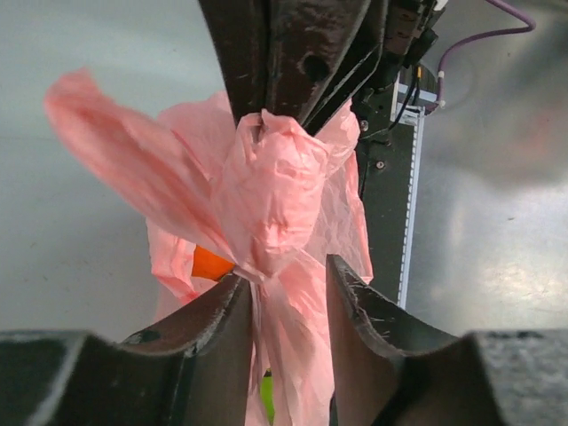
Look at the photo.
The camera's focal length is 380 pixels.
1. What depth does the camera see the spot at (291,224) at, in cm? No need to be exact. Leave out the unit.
10
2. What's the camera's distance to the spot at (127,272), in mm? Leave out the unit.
405
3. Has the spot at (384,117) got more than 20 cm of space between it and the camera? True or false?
True.
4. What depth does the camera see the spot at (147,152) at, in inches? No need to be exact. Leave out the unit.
4
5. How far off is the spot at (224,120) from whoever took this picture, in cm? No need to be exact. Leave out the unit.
17
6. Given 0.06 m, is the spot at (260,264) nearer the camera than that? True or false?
False.
